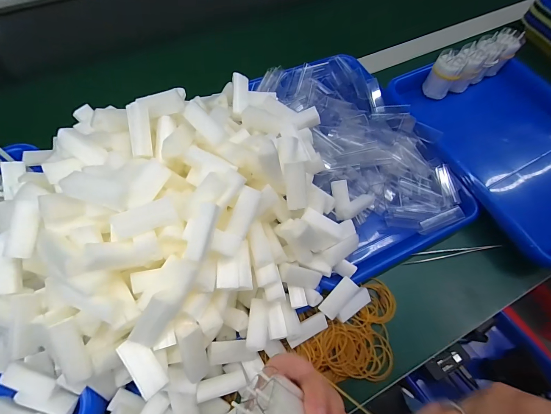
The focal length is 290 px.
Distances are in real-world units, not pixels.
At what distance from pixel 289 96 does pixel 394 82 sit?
0.566 feet

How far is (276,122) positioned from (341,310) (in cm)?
22.6

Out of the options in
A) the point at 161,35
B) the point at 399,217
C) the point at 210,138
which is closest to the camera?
the point at 210,138

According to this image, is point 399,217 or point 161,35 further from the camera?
point 161,35

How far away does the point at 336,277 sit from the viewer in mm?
324

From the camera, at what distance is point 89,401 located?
0.835 ft

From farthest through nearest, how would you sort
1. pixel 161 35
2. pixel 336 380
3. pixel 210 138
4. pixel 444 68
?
1. pixel 161 35
2. pixel 444 68
3. pixel 336 380
4. pixel 210 138

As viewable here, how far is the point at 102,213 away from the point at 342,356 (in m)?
0.272

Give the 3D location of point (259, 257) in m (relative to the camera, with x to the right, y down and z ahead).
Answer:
(-0.015, 0.046, 0.271)

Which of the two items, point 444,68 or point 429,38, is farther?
point 429,38

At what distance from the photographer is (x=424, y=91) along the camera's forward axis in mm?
490

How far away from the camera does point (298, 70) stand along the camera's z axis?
0.448m

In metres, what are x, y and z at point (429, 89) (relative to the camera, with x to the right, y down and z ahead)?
(0.252, -0.192, 0.483)

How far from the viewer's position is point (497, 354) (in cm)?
59.6

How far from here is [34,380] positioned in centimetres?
25.3

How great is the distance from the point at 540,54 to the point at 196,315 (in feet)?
3.016

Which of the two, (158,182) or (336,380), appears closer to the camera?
(158,182)

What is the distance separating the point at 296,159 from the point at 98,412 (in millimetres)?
290

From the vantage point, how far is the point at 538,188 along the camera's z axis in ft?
1.863

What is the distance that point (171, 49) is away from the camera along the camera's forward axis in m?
1.683

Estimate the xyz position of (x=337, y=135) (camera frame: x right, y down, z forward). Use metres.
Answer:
(0.085, -0.098, 0.405)

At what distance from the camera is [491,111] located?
2.024 ft

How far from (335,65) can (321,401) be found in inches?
18.60
